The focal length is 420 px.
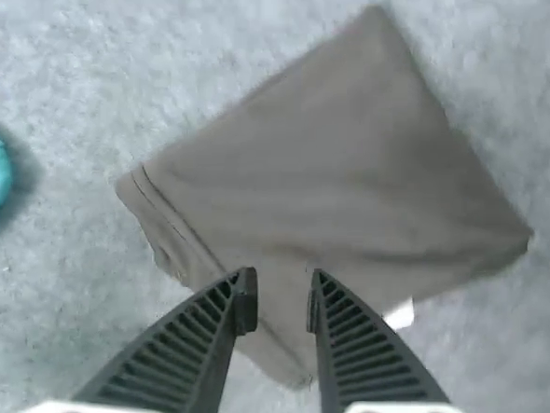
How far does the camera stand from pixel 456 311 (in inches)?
9.24

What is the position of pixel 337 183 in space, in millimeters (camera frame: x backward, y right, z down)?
(-243, 36, -13)

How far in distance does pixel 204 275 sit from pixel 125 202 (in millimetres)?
68

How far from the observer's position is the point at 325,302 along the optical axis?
0.117 meters

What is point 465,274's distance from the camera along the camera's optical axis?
0.235 m

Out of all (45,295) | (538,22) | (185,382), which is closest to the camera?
(185,382)

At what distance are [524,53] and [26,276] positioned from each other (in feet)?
1.072

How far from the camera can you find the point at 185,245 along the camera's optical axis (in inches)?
10.24

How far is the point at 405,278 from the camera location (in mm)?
240

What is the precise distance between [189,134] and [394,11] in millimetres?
135

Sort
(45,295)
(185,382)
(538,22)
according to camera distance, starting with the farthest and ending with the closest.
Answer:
(45,295), (538,22), (185,382)

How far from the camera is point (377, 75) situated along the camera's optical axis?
235mm

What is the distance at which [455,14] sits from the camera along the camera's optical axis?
0.226 metres

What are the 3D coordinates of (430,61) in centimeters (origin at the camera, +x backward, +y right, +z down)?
(-23.0, 8.4, -7.8)

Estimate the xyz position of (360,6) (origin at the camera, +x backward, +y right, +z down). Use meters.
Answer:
(-0.235, 0.047, -0.110)

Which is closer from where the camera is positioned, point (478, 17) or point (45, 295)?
point (478, 17)

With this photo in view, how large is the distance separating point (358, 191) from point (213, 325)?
0.154m

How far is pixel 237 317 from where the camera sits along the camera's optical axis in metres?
0.120

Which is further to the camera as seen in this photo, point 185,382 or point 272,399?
point 272,399

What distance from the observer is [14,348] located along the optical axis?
0.286 metres

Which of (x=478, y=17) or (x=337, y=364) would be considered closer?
(x=337, y=364)

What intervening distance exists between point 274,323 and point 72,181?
0.515 ft
